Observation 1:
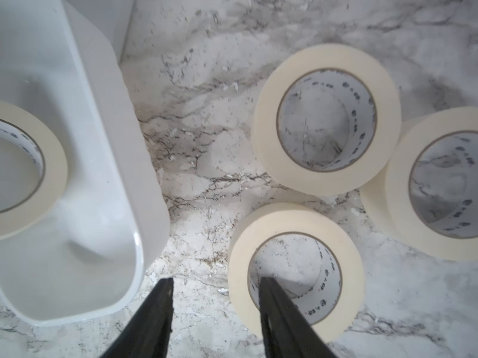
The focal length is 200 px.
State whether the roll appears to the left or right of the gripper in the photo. right
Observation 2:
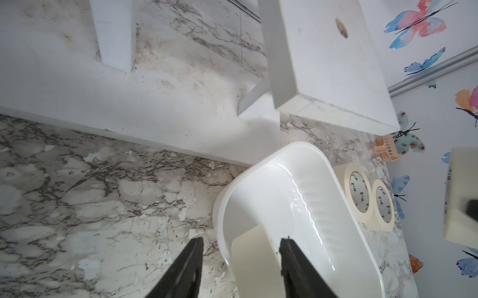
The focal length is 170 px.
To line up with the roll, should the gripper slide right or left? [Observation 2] right
